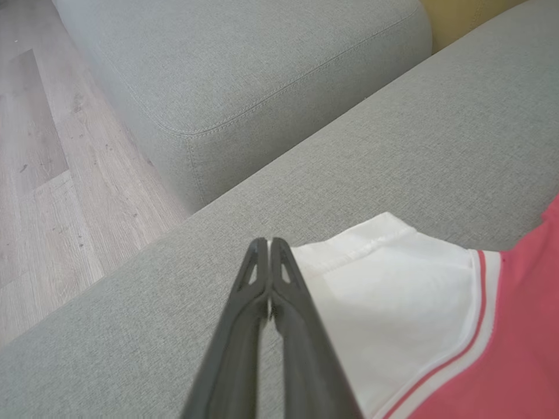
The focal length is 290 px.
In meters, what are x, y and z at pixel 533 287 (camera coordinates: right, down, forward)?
(0.159, 0.049, 0.176)

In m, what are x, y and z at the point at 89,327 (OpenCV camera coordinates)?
(-0.163, 0.101, 0.229)

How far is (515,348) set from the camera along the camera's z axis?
160 mm

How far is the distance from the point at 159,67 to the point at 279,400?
50.3cm

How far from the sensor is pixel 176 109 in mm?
418

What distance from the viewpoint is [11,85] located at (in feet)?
4.297

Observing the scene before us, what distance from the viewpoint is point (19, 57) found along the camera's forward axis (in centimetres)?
149.0

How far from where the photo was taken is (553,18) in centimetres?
38.2

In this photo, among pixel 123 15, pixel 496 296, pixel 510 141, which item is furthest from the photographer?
pixel 123 15

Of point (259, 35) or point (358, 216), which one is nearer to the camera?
point (358, 216)

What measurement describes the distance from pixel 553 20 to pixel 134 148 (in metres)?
0.990

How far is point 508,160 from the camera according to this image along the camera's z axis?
24.5 centimetres

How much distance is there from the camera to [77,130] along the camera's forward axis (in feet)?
3.314

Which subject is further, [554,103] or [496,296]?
[554,103]

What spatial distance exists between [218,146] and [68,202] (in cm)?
68.0

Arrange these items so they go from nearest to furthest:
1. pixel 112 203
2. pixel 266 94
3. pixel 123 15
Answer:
pixel 266 94 < pixel 123 15 < pixel 112 203

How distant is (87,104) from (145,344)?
4.023 ft

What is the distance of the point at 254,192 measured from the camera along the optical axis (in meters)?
0.290

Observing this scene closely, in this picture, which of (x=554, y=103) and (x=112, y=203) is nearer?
(x=554, y=103)

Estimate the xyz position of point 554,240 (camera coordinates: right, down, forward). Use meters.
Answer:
(0.186, 0.021, 0.191)

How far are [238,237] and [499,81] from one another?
0.324 metres

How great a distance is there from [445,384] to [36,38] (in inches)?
94.59

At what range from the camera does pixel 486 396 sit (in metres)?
0.149
